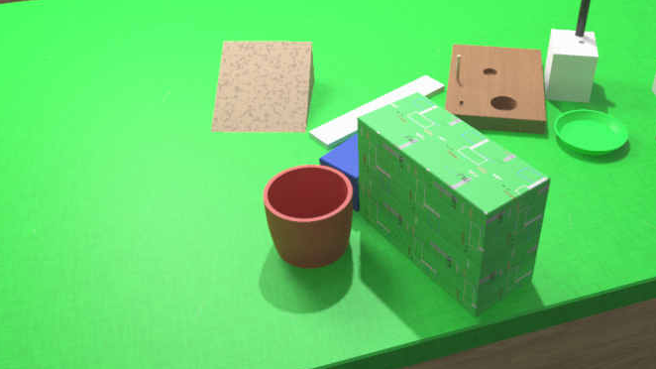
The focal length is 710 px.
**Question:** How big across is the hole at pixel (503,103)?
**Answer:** 3.1 cm

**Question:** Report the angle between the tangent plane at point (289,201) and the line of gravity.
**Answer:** 5 degrees

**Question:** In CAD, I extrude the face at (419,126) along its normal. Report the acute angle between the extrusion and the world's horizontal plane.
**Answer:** 90 degrees

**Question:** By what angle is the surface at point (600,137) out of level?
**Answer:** 0 degrees

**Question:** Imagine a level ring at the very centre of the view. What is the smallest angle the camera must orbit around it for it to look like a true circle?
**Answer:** 51 degrees

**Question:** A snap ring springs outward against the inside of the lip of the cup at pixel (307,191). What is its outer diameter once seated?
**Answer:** 7.0 cm

